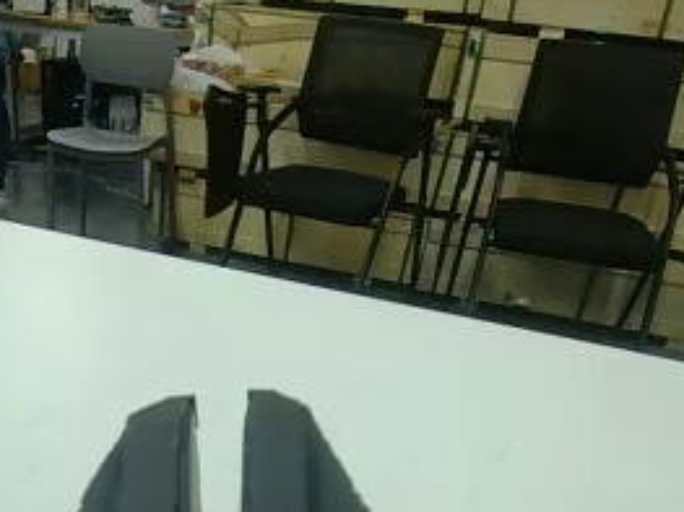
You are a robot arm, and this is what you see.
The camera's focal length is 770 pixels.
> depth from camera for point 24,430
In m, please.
The depth is 0.369 m.
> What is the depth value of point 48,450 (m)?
Somewhere near 0.353 m.
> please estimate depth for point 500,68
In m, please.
Approximately 2.645 m.
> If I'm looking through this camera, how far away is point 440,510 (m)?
The camera is 0.359 m from point 440,510.
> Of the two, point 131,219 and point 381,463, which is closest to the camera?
Point 381,463, I think.
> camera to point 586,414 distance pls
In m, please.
Looks like 0.487 m.
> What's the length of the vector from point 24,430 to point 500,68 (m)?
~2.441 m
